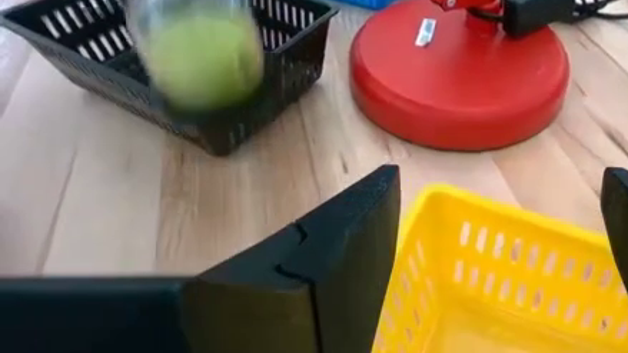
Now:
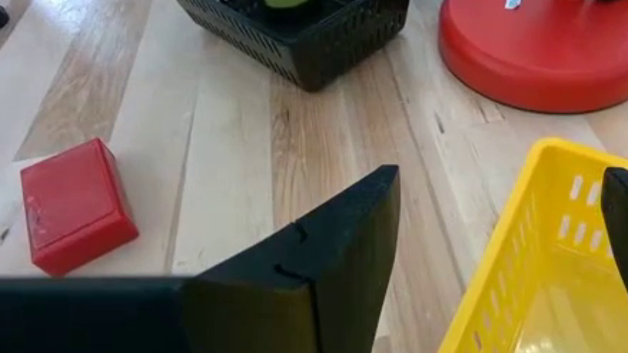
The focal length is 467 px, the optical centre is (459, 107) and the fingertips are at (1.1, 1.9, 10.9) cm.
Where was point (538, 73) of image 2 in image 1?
[446, 111]
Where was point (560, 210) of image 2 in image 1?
[451, 256]
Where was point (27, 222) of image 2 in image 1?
out of view
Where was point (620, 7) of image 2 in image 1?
[528, 44]
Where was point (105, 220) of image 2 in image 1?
out of view
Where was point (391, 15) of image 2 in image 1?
[306, 65]
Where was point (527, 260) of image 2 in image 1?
[420, 303]
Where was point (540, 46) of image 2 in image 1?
[449, 83]
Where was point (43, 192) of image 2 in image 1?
out of view
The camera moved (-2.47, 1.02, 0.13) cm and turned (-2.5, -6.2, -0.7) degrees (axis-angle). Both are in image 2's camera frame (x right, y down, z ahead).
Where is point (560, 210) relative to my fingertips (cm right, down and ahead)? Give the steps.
Same point in image 1: (451, 256)
Lens distortion: small
Without the rotation = (451, 256) rotated by (2.5, 6.2, 0.7) degrees = (500, 235)
Parallax in x = 500 - 560 = -60 px
Pixels from centre = 500 - 459 = 41 px
Depth = (focal length · move right - pixels from centre · move ahead) / parallax = (467 · (-2.47) - 41 · 0.13) / (-60) = (-1153.49 - 5.33) / (-60) = -1158.82 / (-60) = 19.3 cm
Right of the camera = (x - centre x) · depth / focal length = (560 - 459) · 19.3 / 467 = 4.2 cm
Down from the camera = (y - centre y) · depth / focal length = (210 - 107) · 19.3 / 467 = 4.3 cm
From the fingertips = (right, down, depth) - fingertips = (4.2, 4.3, 19.3) - (1.1, 1.9, 10.9) = (3.1, 2.4, 8.4) cm
If I closed now, would that point be between the fingertips? no
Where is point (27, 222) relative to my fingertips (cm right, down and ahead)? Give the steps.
Same point in image 1: out of view, so can't triangulate
Depth ≈ 20.4 cm
Right of the camera = (x - centre x) · depth / focal length = (27 - 459) · 20.4 / 467 = -18.9 cm
Down from the camera = (y - centre y) · depth / focal length = (222 - 107) · 20.4 / 467 = 5.0 cm
From the fingertips = (right, down, depth) - fingertips = (-18.9, 5.0, 20.4) - (1.1, 1.9, 10.9) = (-20.0, 3.1, 9.5) cm
If I closed now, would that point be between the fingertips? no
